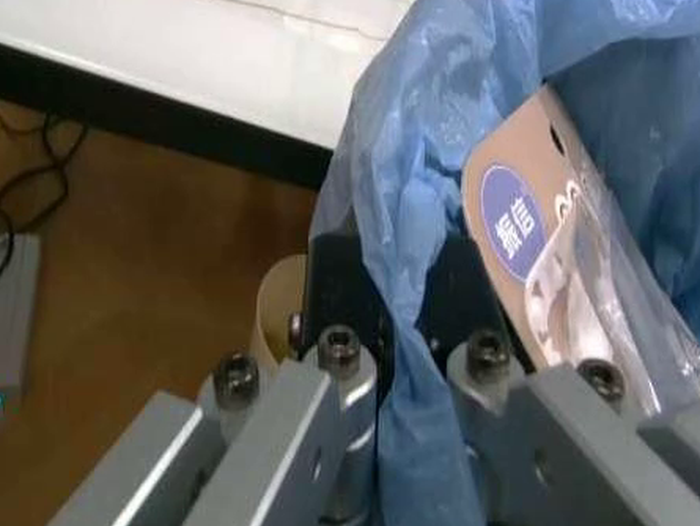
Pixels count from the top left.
Tell me the distance between the point at column 82, row 277 and the point at column 147, row 52. Give it in cm. Tell me briefly.
About 86 centimetres, straight-line.
How far back from the lens is the point at column 211, row 274 in cm? Tell me briefly.
Depth: 115 centimetres.
How far away from the viewer does the point at column 82, row 277 sit in cm? Answer in a sentence.
The point at column 82, row 277 sits about 103 centimetres away.
Estimate the distance from the camera to the point at column 147, row 52. Give it in cm. Tell me briefly.
Roughly 30 centimetres from the viewpoint.
So how far away from us is the point at column 104, row 189 in this picture in cm? Answer in a sentence.
Its depth is about 115 centimetres.
